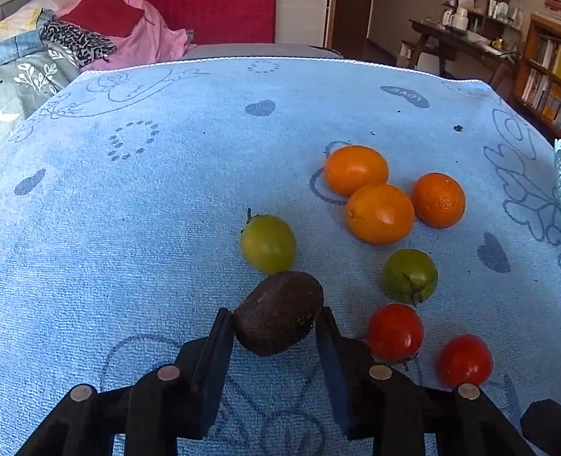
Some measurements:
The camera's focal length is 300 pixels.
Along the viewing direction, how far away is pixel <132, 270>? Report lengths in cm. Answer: 15.0 centimeters
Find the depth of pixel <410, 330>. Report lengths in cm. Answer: 11.7 centimeters
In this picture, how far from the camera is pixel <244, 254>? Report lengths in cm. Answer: 15.1 centimeters
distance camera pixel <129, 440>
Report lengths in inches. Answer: 2.0 inches
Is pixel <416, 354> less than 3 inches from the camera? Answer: no
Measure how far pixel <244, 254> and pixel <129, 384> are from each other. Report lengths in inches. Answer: 3.4 inches
